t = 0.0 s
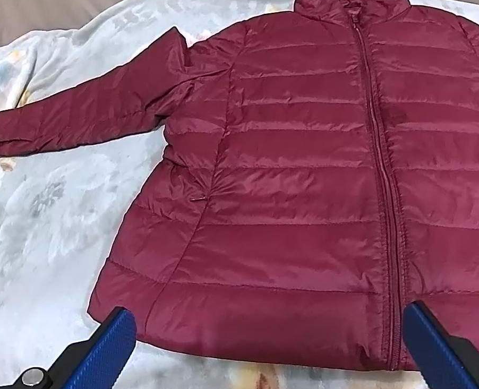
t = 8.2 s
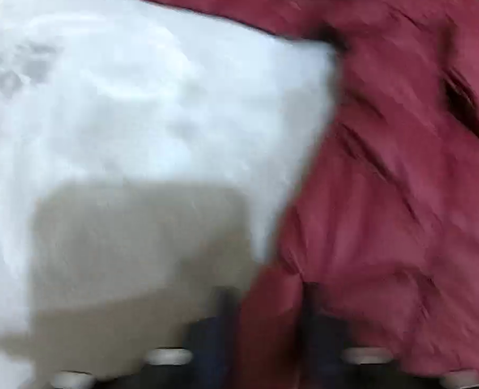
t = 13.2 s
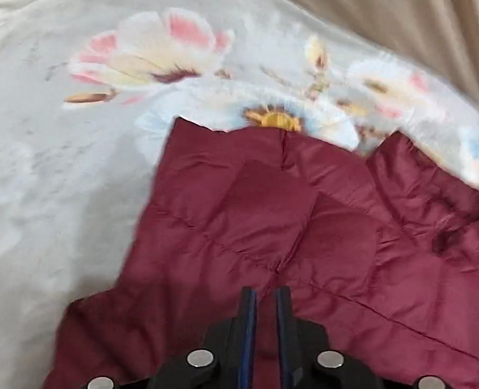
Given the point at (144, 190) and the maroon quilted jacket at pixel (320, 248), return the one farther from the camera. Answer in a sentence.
That's the point at (144, 190).
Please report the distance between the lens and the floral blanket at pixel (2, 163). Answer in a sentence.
The floral blanket at pixel (2, 163) sits about 0.240 metres away.
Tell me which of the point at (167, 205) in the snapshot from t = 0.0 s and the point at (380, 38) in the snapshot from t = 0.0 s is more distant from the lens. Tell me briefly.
The point at (380, 38) in the snapshot from t = 0.0 s.
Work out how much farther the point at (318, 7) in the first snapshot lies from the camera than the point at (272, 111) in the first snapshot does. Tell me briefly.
by 0.088 metres
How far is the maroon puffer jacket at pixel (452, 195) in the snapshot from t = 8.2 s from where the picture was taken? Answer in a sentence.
I'd say 0.136 metres.
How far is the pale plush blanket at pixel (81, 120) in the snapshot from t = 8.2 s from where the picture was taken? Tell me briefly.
Somewhere near 0.137 metres.
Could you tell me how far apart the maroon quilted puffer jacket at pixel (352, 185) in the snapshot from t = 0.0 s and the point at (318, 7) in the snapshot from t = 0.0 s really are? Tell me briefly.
About 0.347 metres apart.
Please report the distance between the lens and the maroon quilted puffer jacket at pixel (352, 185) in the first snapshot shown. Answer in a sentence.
The maroon quilted puffer jacket at pixel (352, 185) in the first snapshot shown sits about 0.281 metres away.
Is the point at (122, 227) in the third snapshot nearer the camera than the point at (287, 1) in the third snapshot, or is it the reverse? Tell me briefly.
Going with the point at (122, 227) in the third snapshot.
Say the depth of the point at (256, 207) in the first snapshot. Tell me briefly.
Depth: 0.293 metres.
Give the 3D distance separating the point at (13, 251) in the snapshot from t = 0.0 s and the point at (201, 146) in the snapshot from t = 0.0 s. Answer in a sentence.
I'd say 0.279 metres.
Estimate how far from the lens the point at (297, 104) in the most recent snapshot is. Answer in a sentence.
It's about 0.357 metres away.
